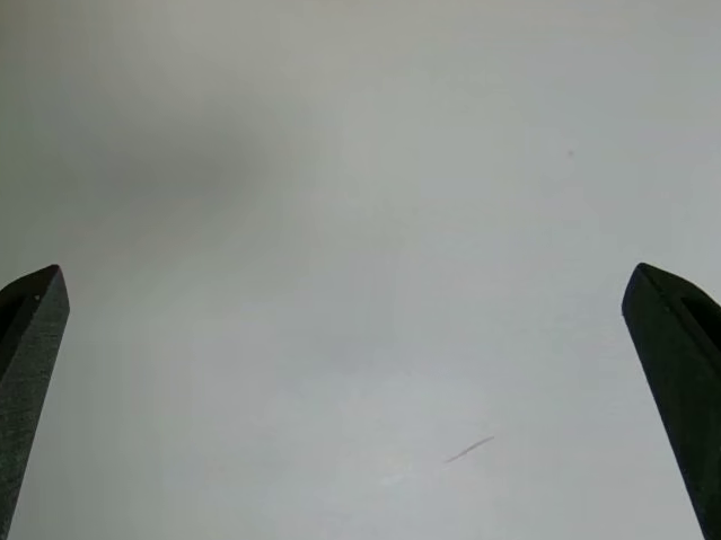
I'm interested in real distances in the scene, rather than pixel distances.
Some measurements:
* **d(pixel (176, 99), pixel (378, 53)):** 0.086m
* **depth reading for pixel (137, 149):** 0.295m
* **est. distance pixel (389, 185) to pixel (368, 531):** 0.149m
* **pixel (137, 149) ↔ pixel (544, 40) distance:** 0.178m
* **pixel (368, 531) depth estimate:** 0.312m
